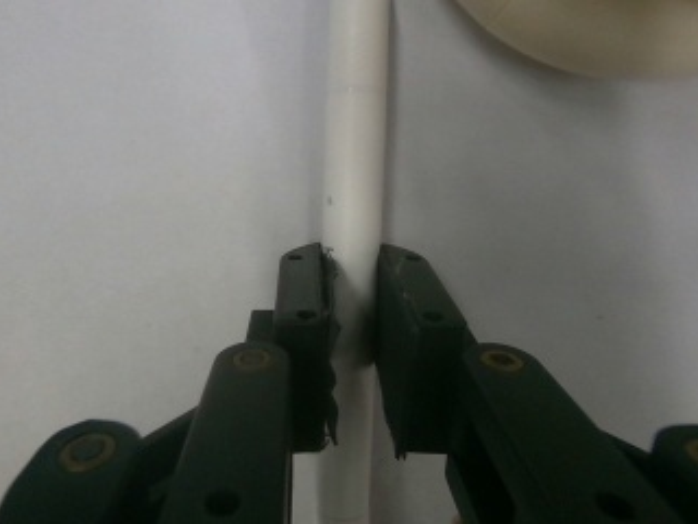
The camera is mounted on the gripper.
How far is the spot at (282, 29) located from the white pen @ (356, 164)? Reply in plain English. approx 4.4 centimetres
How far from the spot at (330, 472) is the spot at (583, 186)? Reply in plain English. About 8.5 centimetres apart.
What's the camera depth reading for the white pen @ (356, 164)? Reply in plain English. It's roughly 8.5 centimetres from the lens.
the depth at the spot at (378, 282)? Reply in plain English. The camera is 8.9 centimetres from the spot at (378, 282).
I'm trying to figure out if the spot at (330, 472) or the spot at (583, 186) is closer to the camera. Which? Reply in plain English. the spot at (330, 472)
